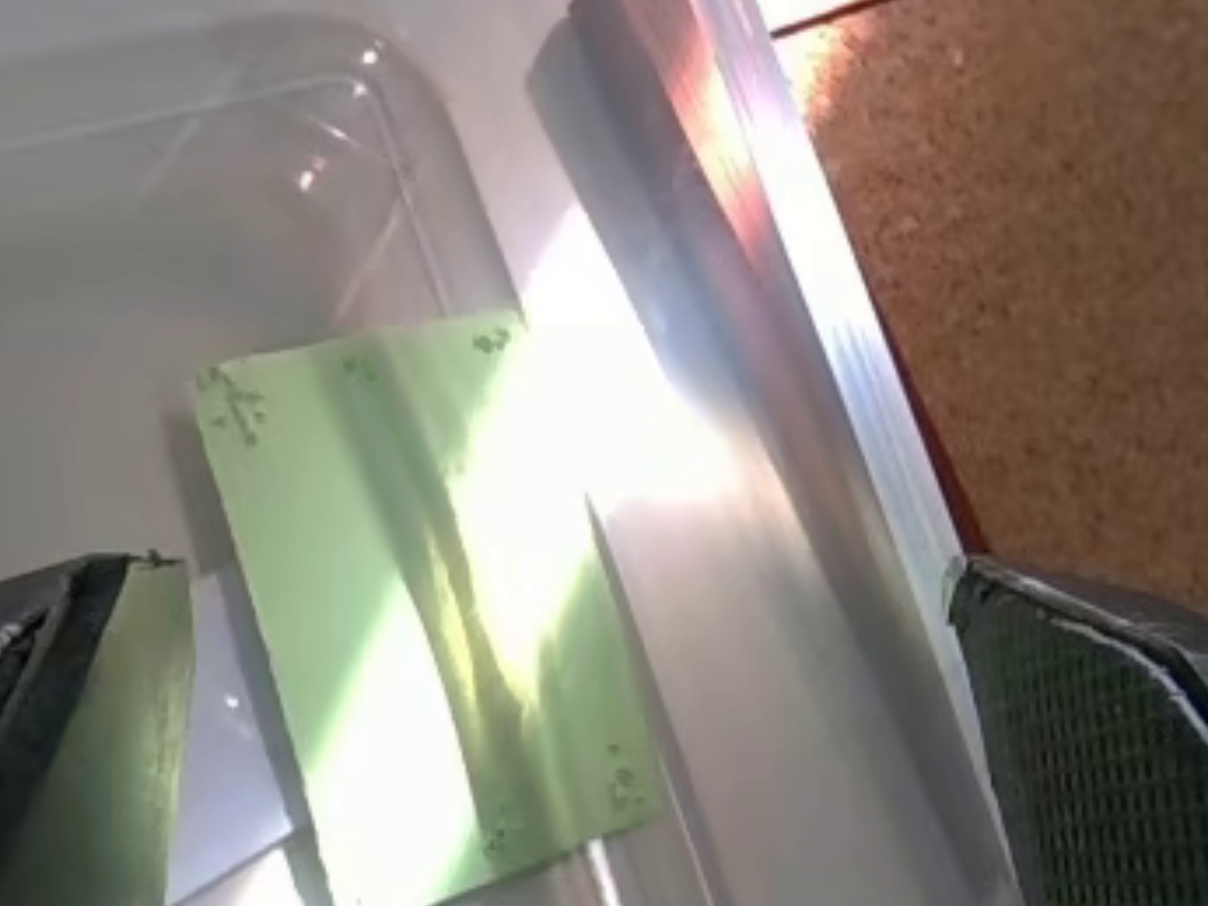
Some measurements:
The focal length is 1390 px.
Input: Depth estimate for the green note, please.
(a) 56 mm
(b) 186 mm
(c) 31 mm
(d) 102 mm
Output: (b) 186 mm
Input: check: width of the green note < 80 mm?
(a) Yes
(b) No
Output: (a) Yes
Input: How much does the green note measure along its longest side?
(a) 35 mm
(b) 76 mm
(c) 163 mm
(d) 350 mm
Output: (b) 76 mm
